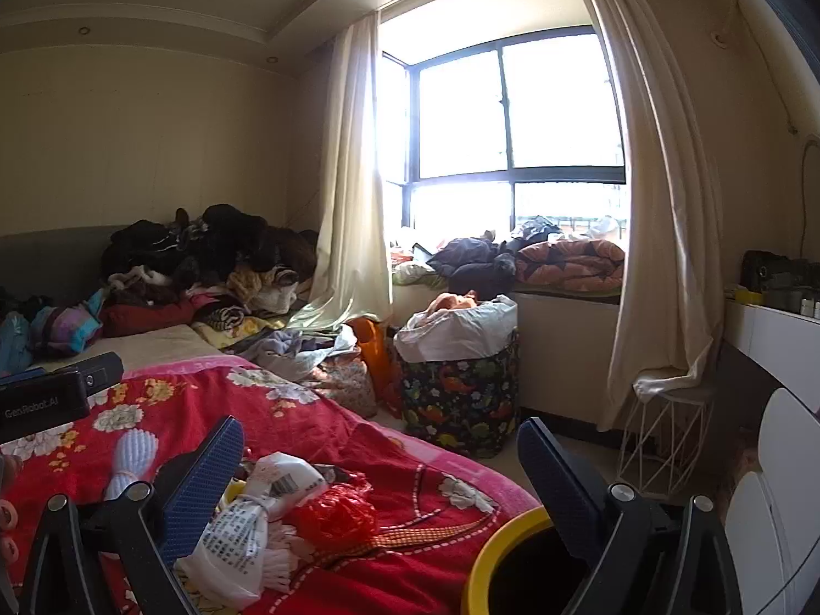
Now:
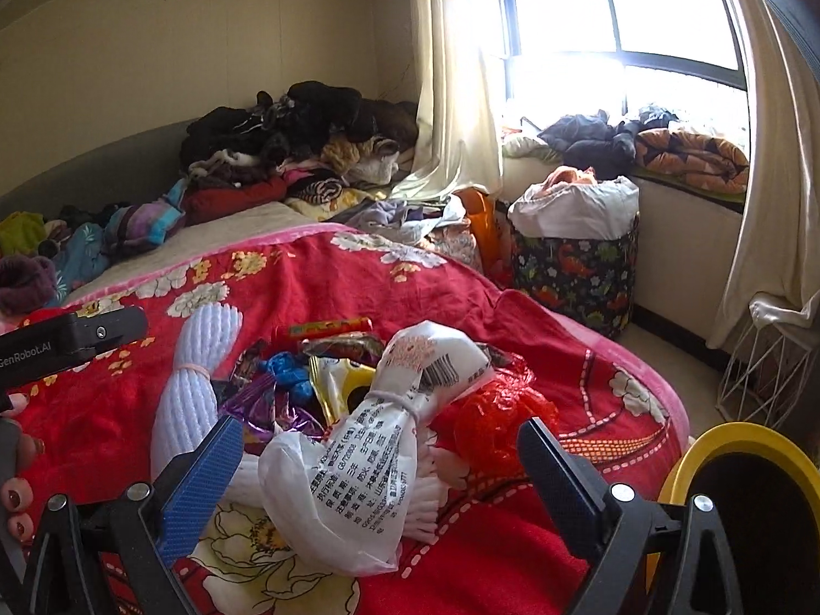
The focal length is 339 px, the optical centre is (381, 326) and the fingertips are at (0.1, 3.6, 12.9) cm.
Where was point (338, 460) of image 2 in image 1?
[217, 528]
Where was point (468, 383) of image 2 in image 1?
[306, 491]
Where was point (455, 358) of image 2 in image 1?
[295, 476]
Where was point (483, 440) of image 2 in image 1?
[314, 527]
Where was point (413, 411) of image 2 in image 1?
[265, 507]
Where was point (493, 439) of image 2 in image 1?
[320, 526]
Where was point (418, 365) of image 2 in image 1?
[268, 480]
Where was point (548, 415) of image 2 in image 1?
[362, 511]
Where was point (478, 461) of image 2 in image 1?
[316, 542]
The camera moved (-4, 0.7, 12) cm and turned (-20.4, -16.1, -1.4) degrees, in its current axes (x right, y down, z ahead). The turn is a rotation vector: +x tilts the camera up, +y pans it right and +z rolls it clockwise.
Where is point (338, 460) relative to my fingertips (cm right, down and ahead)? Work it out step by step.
In image 1: (217, 528)
Lens distortion: too large to triangulate
Estimated depth ≈ 13.3 cm
Right of the camera ≈ -1.8 cm
Down from the camera ≈ 5.6 cm
From the fingertips = (right, down, depth) − fingertips = (-1.8, 5.6, 13.3) − (0.1, 3.6, 12.9) = (-1.9, 2.0, 0.4) cm
Is that point where the fingertips would close? no
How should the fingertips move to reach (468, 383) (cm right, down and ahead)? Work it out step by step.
In image 1: (306, 491)
Lens distortion: too large to triangulate
Estimated depth ≈ 20.3 cm
Right of the camera ≈ 5.4 cm
Down from the camera ≈ 3.5 cm
From the fingertips = (right, down, depth) − fingertips = (5.4, 3.5, 20.3) − (0.1, 3.6, 12.9) = (5.3, -0.1, 7.4) cm
Is that point where the fingertips would close? no
